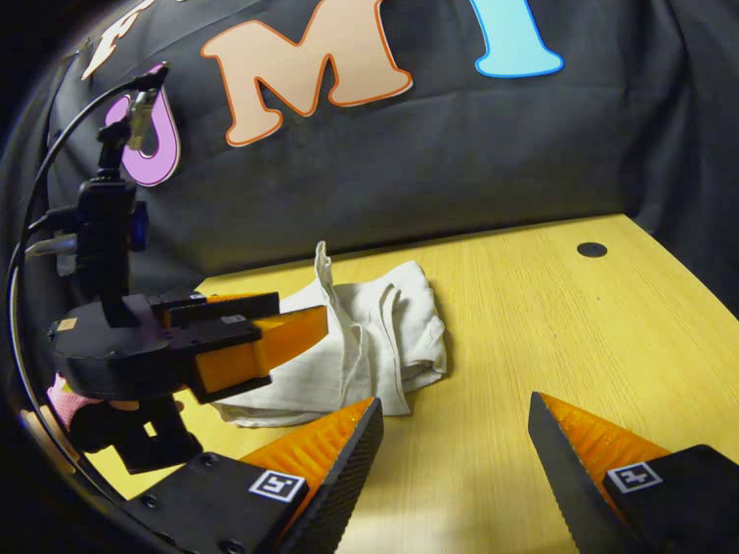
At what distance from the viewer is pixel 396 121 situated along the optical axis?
504mm

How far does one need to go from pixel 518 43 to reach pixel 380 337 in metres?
0.592

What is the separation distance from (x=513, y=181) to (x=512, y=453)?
0.511 metres

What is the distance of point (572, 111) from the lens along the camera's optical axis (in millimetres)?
397

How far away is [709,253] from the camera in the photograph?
380mm

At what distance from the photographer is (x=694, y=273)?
0.427 metres

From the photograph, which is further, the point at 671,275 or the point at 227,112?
the point at 227,112

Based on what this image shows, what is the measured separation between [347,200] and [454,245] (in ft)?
0.788

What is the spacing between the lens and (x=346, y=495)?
0.294 feet

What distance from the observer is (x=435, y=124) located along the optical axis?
0.492 meters

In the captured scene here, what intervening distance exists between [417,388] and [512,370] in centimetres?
11.3

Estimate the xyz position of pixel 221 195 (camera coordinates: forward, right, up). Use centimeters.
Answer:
(64.7, -35.4, 20.3)

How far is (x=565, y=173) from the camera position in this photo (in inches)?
18.76

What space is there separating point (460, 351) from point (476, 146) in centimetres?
40.3

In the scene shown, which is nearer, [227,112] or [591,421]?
[591,421]

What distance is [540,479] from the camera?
19.4 centimetres

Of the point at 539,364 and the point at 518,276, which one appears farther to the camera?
the point at 518,276

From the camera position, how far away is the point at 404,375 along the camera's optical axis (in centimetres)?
33.6

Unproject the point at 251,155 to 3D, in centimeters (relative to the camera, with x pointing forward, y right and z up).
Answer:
(57.8, -26.1, 27.6)

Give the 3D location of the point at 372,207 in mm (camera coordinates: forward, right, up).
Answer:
(618, 3, 157)

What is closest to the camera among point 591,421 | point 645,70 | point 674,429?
point 591,421

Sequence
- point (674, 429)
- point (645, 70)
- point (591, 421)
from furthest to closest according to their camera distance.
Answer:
point (645, 70) > point (674, 429) > point (591, 421)

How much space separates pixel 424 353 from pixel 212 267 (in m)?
0.700
